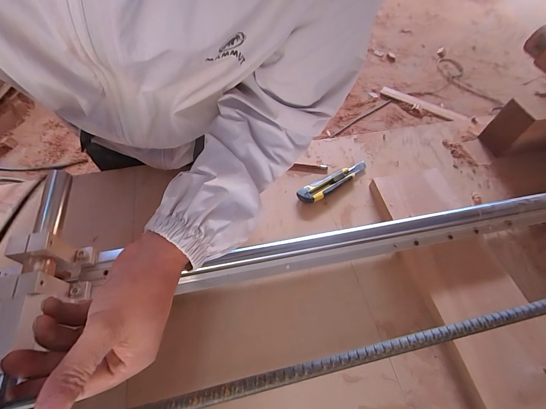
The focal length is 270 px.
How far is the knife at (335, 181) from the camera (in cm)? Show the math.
Edge pixels: (299, 199), (365, 167)
True size parallel to the image plane ≈ 15.9 cm
Size in pixels = √((365 - 299)² + (199 - 167)²) = 73 px
Distance = focal length × true size / size in pixels = 270 × 15.9 / 73 = 58.8 cm
